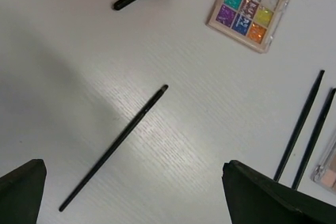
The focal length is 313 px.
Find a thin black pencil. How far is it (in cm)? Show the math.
Position in the image: (114, 150)
Edge pixels: (58, 210), (166, 84)
Span in pixels = √((166 - 58)² + (210 - 84)²) = 166 px
Actual span ≈ 16.2 cm
Distance from the camera = focal length × actual span / span in pixels = 313 × 16.2 / 166 = 30.5 cm
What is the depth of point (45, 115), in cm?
29.3
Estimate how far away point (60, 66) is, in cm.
29.2
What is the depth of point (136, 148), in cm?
31.4
